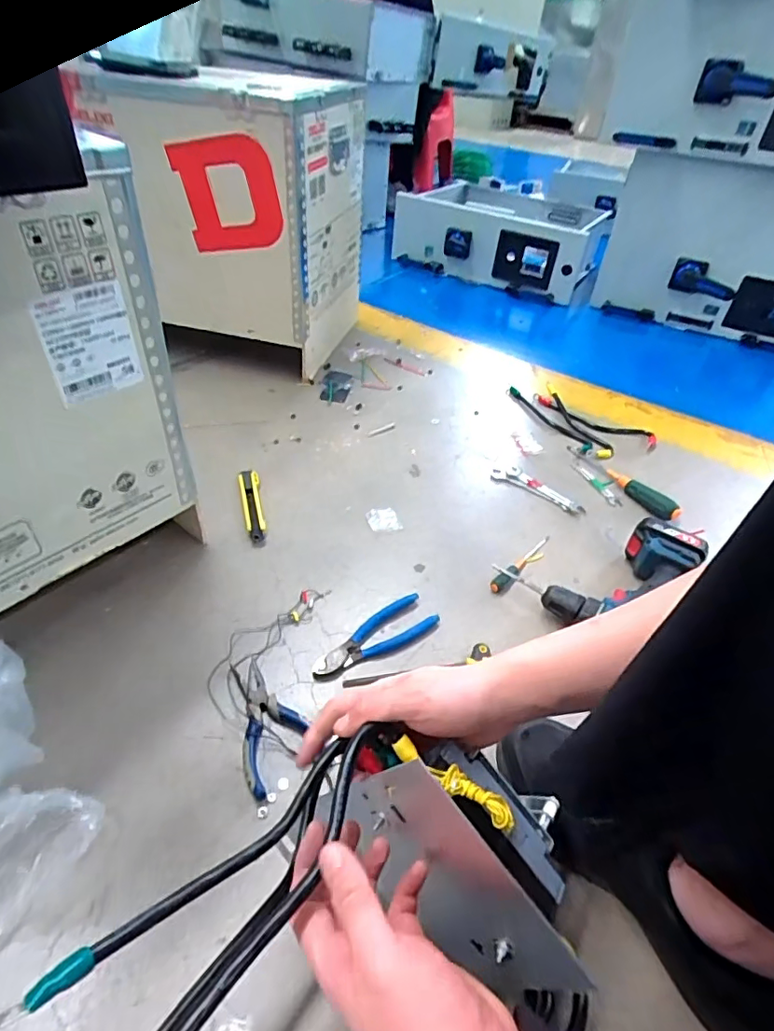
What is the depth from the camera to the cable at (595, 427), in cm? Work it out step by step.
Edge pixels: (534, 398), (655, 447)
True size across the view ≈ 25.8 cm
Size in the image = √((655 − 534)² + (447 − 398)²) = 131 px
Focal length ≈ 530 px
Distance from the camera = focal length × true size / size in the image = 530 × 25.8 / 131 = 104.4 cm
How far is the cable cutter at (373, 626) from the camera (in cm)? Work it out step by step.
Edge pixels: (318, 682), (436, 615)
True size across the view ≈ 16.5 cm
Size in the image = √((436 − 318)² + (682 − 615)²) = 136 px
Distance from the camera = focal length × true size / size in the image = 530 × 16.5 / 136 = 64.3 cm
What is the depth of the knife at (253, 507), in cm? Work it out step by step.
Edge pixels: (246, 470), (257, 546)
True size across the view ≈ 11.6 cm
Size in the image = √((257 − 246)² + (546 − 470)²) = 77 px
Distance from the camera = focal length × true size / size in the image = 530 × 11.6 / 77 = 79.8 cm
